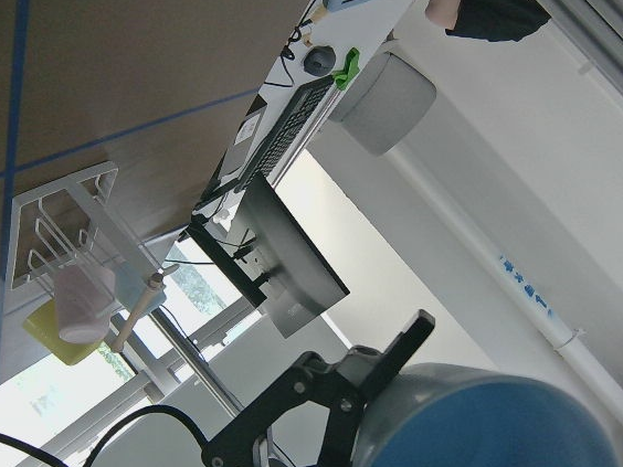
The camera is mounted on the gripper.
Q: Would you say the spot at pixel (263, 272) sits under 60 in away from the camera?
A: yes
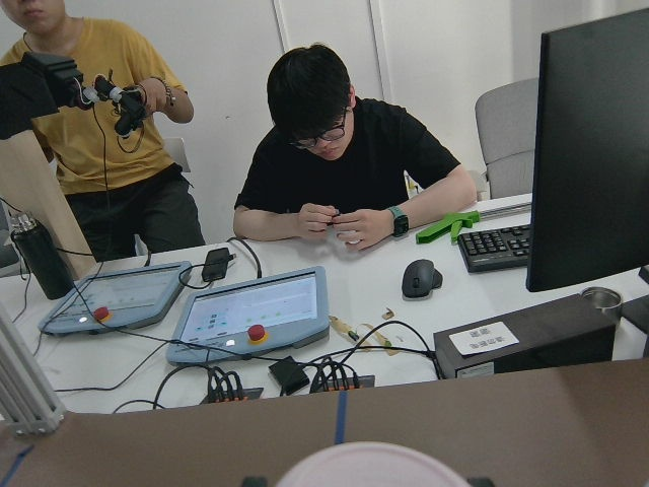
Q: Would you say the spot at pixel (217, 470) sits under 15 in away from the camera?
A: no
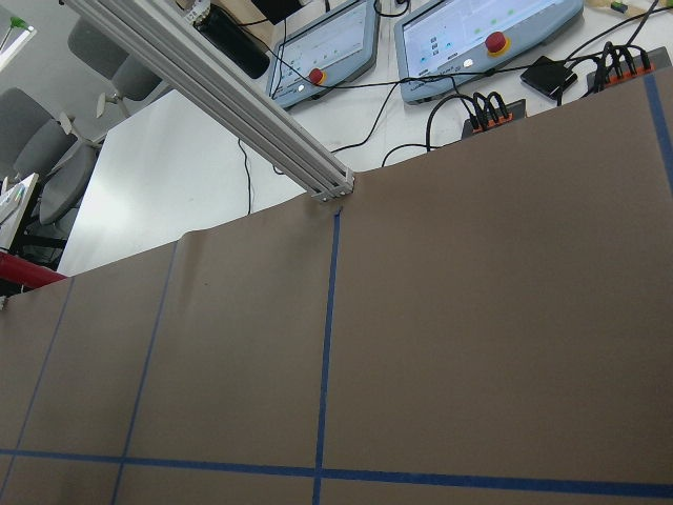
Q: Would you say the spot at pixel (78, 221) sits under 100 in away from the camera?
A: yes
